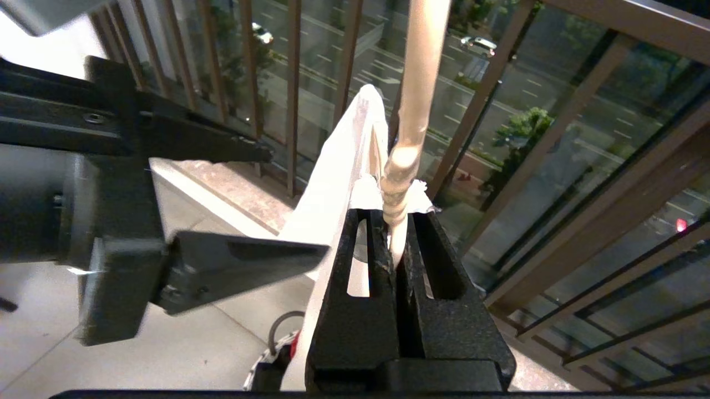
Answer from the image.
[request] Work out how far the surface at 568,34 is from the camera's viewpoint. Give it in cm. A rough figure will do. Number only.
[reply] 49
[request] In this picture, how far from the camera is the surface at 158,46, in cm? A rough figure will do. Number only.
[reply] 108
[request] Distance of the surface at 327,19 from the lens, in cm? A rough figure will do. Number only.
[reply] 69
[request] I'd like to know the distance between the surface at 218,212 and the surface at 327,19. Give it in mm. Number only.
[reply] 965
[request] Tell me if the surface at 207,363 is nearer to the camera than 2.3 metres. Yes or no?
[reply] yes
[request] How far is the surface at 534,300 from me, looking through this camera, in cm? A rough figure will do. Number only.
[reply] 85
